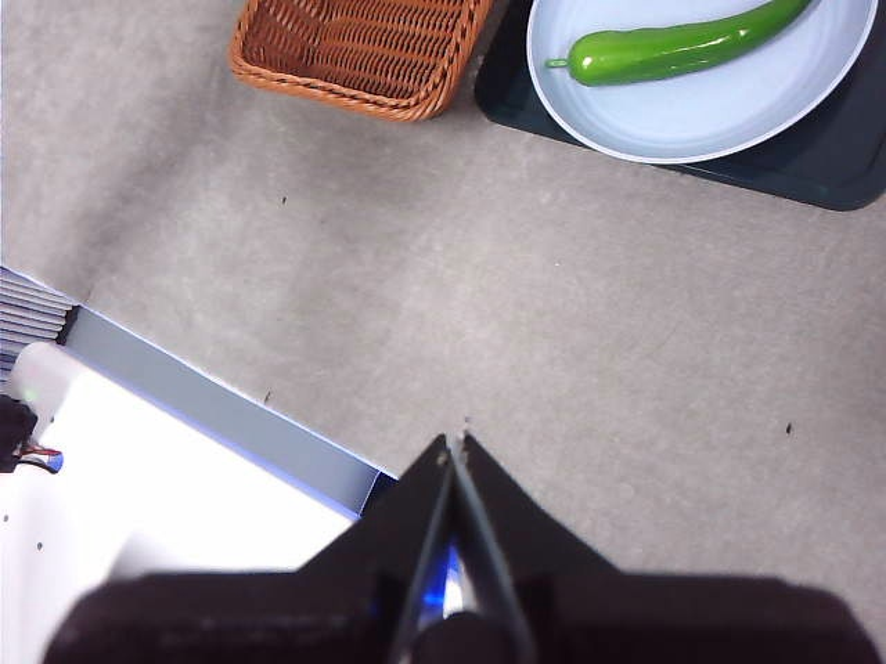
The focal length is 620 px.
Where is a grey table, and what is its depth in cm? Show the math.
Position in the image: (595, 318)
Edge pixels: (395, 472), (517, 132)
Span in the image = √((517 - 395)² + (472 - 132)²) = 361 px
True span ≈ 24.8 cm
Depth = focal length × true span / span in the image = 620 × 24.8 / 361 = 42.6 cm
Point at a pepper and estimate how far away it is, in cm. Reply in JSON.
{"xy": [674, 51], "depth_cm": 37.3}
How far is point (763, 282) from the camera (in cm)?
36.0
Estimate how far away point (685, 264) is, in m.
0.377
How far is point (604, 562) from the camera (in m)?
0.084
